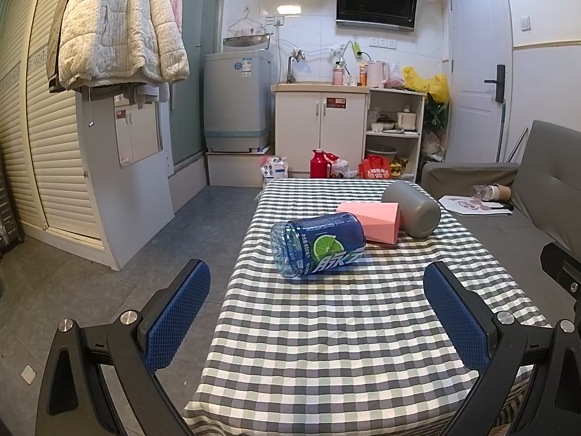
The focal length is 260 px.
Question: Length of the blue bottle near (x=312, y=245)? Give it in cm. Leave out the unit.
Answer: 11.7

